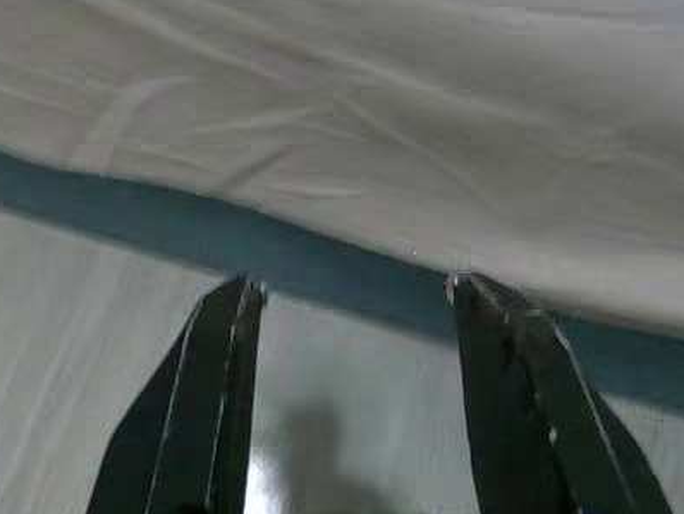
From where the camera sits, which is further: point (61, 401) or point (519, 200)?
point (61, 401)

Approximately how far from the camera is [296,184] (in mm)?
324

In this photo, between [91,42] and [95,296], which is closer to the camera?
[91,42]

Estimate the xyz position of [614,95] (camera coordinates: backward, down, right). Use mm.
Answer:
(-226, -52, 87)

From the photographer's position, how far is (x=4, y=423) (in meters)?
0.536

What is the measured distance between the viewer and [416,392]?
56.3 cm

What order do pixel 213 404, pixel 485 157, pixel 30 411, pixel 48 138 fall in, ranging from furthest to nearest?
pixel 30 411, pixel 48 138, pixel 485 157, pixel 213 404

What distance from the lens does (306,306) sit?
57.8cm

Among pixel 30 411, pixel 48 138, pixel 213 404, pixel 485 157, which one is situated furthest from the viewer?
pixel 30 411

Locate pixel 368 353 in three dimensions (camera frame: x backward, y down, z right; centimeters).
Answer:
(-57.0, 7.7, 2.1)

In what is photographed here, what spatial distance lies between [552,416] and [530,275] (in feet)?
0.851

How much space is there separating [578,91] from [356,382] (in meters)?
0.372

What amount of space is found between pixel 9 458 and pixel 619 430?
0.548 meters

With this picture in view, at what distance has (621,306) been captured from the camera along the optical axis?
1.064 feet

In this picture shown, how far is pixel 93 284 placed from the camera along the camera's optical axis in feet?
1.898

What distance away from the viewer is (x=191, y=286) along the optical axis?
0.582 meters

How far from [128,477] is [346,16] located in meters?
0.187

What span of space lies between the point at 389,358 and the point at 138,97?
336 millimetres

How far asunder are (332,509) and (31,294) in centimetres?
29.6

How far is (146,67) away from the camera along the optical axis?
277 mm

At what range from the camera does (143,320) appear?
569 mm

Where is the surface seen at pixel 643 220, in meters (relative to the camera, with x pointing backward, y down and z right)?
(-0.280, -0.014, 0.118)
